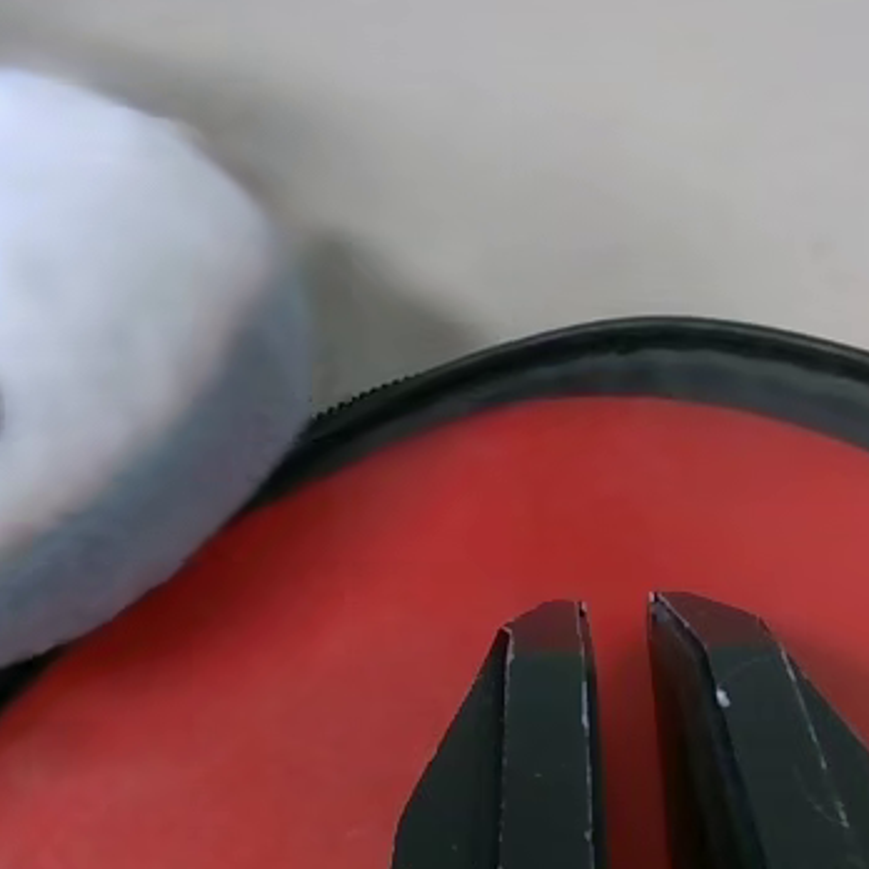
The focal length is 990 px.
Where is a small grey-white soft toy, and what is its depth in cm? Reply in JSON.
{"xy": [21, 233], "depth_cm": 9.2}
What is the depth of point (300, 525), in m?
0.121
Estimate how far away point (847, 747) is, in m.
0.072
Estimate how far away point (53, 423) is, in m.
0.089
